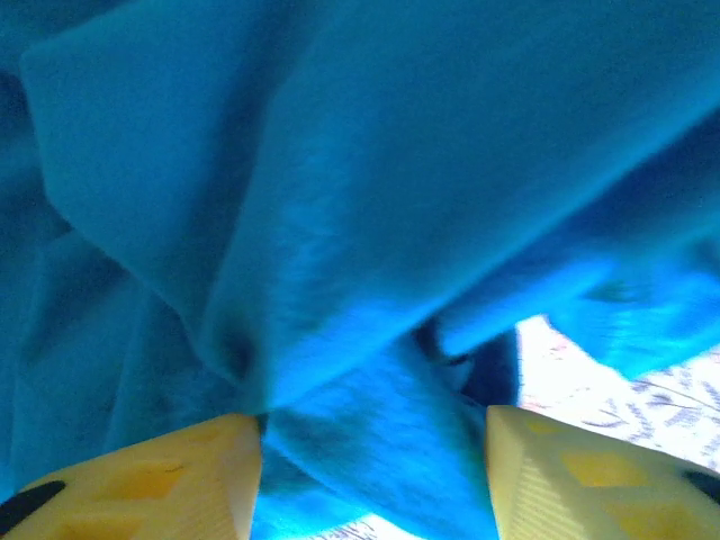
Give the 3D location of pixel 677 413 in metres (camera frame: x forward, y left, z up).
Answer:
(0.215, -0.155, -0.071)

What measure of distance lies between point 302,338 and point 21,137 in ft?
0.397

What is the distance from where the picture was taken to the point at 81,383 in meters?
0.117

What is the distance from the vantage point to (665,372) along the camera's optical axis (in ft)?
0.693

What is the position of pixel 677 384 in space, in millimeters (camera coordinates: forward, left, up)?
(214, -155, -56)

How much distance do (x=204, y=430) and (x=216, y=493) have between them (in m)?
0.015

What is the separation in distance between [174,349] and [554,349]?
15.8 centimetres

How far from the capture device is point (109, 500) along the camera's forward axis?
0.064m

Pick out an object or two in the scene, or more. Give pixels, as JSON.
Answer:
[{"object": "t-shirt", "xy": [371, 204]}]

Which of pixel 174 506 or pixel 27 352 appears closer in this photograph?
pixel 174 506

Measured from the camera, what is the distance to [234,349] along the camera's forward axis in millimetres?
83

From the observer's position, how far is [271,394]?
79mm

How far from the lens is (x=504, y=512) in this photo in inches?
3.15

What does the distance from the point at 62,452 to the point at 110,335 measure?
0.110 ft

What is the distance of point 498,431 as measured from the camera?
82 mm

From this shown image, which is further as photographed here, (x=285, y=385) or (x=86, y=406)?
(x=86, y=406)

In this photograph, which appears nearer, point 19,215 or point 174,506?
point 174,506

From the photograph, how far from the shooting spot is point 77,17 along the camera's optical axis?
0.408 ft
